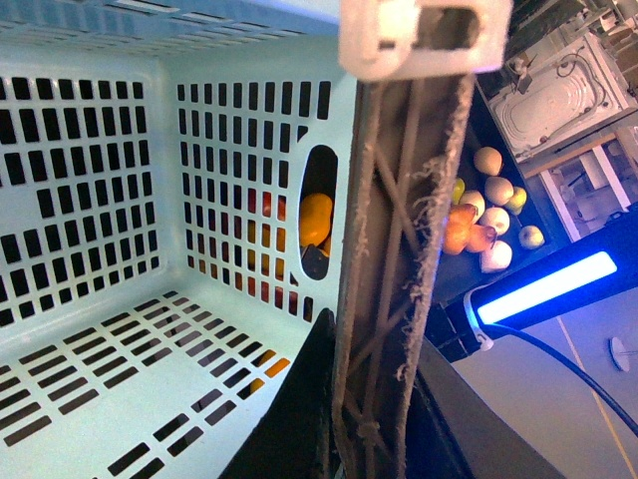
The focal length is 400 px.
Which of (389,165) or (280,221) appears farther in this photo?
(280,221)

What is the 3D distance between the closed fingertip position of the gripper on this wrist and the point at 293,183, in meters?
0.192

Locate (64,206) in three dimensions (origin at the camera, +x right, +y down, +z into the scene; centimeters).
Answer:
(-19.2, -2.9, 29.8)

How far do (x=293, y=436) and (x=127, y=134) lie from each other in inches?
12.67

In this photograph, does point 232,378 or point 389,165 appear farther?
point 232,378

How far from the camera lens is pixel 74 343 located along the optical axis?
1.029ft

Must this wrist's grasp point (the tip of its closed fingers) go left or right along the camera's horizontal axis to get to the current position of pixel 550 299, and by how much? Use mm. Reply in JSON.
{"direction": "right", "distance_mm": 182}

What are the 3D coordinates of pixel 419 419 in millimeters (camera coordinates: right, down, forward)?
(18, 31, 70)

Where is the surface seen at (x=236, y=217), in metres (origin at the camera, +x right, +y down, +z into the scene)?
(-0.068, -0.023, 0.328)

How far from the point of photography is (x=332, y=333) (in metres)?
0.083

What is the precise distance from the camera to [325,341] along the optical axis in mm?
80

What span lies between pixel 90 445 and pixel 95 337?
0.328ft

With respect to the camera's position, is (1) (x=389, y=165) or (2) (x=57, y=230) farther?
(2) (x=57, y=230)

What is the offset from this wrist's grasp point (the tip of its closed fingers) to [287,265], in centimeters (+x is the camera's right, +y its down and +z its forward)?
(-3.5, -0.2, 21.1)

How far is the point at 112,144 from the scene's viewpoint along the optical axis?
311mm

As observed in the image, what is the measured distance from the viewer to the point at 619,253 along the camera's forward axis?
0.293 m

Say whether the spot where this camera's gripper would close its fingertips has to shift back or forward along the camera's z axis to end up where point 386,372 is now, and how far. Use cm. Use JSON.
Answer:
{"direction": "back", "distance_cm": 3.3}

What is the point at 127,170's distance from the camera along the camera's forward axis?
32.8 centimetres

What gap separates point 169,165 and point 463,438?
1.131 ft

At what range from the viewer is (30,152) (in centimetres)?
27.1

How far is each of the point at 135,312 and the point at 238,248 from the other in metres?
0.111

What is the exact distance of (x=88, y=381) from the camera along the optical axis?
0.926 feet

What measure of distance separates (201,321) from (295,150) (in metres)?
0.176

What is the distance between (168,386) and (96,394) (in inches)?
1.89

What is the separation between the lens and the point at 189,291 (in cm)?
38.2
